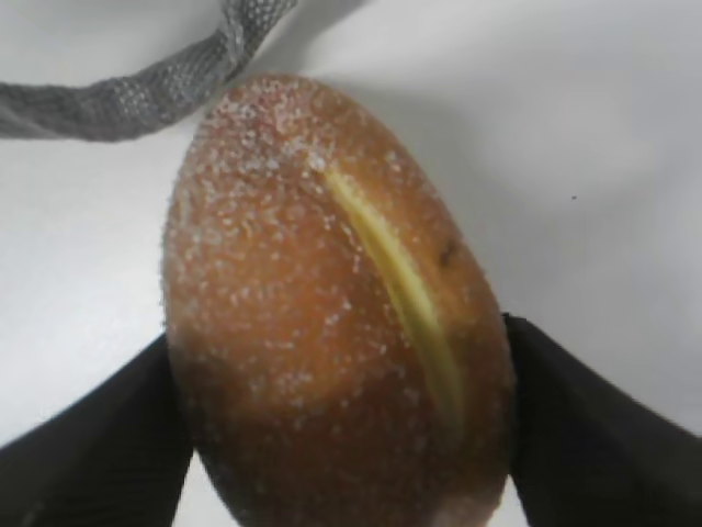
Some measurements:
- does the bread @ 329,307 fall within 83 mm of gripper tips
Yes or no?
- yes
